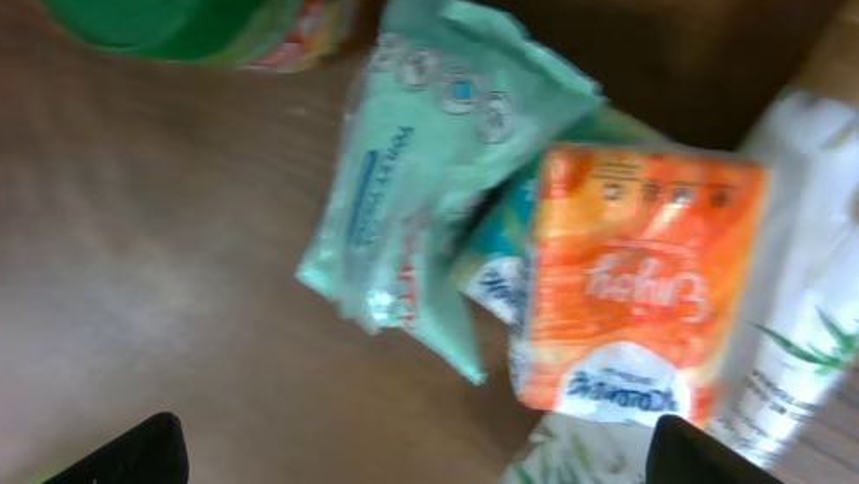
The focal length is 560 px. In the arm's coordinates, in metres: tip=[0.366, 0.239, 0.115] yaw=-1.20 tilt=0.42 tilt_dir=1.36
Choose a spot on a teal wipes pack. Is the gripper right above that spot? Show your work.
Teal wipes pack: pixel (432, 174)
Going straight down, the gripper lands at: (508, 300)
Error right in the image: about -0.020 m
Error up in the image: about 0.039 m
Image right, in the arm's axes = (cos(yaw), sin(yaw)) = (cos(-1.20), sin(-1.20)) = (0.362, -0.932)
Image up, in the arm's axes = (-sin(yaw), cos(yaw)) = (0.932, 0.362)
Move = error right * image right + error up * image up = -0.020 * (0.362, -0.932) + 0.039 * (0.932, 0.362) = (0.029, 0.033) m
New position = tip + move = (0.366, 0.239) + (0.029, 0.033) = (0.395, 0.272) m
Length of the move = sqrt(0.029^2 + 0.033^2) = 0.044 m
Lined up (within 0.02 m)? 0.044 >= 0.02, so no
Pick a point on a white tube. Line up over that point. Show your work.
White tube: pixel (828, 260)
Going straight down, the gripper lands at: (508, 300)
Error right in the image: about 0.080 m
Error up in the image: about 0.023 m
Image right, in the arm's axes = (cos(yaw), sin(yaw)) = (cos(-1.20), sin(-1.20)) = (0.362, -0.932)
Image up, in the arm's axes = (-sin(yaw), cos(yaw)) = (0.932, 0.362)
Move = error right * image right + error up * image up = 0.080 * (0.362, -0.932) + 0.023 * (0.932, 0.362) = (0.050, -0.066) m
New position = tip + move = (0.366, 0.239) + (0.050, -0.066) = (0.416, 0.173) m
Length of the move = sqrt(0.050^2 + (-0.066)^2) = 0.083 m
Already lined up (within 0.02 m)? 0.083 >= 0.02, so no
